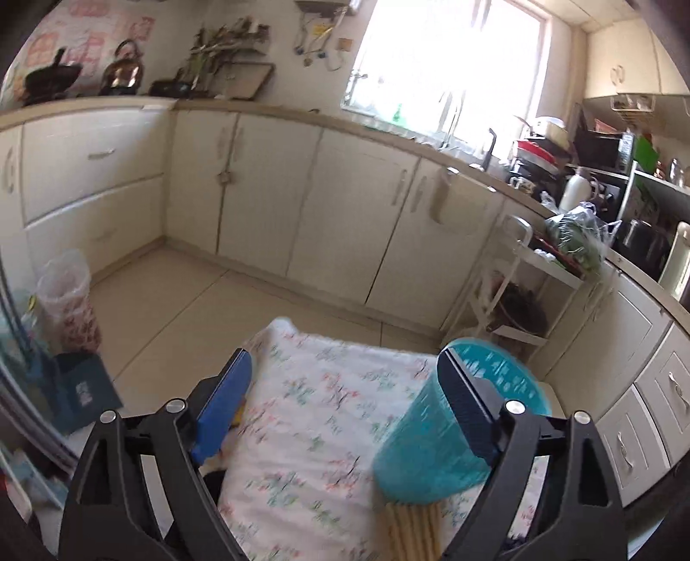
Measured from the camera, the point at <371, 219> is 99.3 centimeters away.
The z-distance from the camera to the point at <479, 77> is 110.4 centimeters.
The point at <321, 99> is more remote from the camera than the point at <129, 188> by 41.5 centimeters.
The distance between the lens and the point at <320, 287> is 117.0 centimeters.
